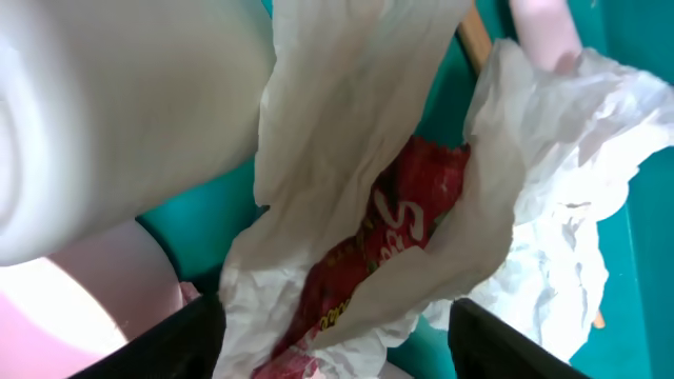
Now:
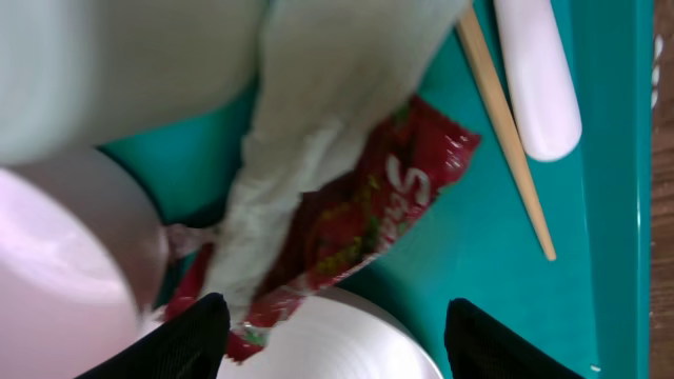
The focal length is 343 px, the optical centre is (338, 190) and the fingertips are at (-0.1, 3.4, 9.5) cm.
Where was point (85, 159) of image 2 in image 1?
[115, 234]
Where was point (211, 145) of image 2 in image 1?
[226, 204]
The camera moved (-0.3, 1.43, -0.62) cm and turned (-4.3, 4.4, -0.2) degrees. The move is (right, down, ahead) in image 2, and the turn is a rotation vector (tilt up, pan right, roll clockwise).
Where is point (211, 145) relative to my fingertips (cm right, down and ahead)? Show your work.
In image 1: (226, 204)
Lens distortion: small
Without the rotation = (226, 204) rotated by (4.3, -4.4, 0.2) degrees = (196, 178)
Disparity in y = 178 − 145 = 33 px
Pixels from centre = 178 − 190 = -12 px
Depth = (focal length × move down − pixels from centre × move ahead) / disparity = (343 × 1.43 − (-12) × (-0.62)) / 33 = (490.49 − 7.44) / 33 = 483.05 / 33 = 14.6 cm
Right of the camera = (x − centre x) × depth / focal length = (211 − 338) × 14.6 / 343 = -5.4 cm
Down from the camera = (y − centre y) × depth / focal length = (145 − 190) × 14.6 / 343 = -1.9 cm
From the fingertips = (right, down, depth) − fingertips = (-5.4, -1.9, 14.6) − (-0.1, 3.4, 9.5) = (-5.3, -5.3, 5.1) cm
Is that point where the fingertips would close? no
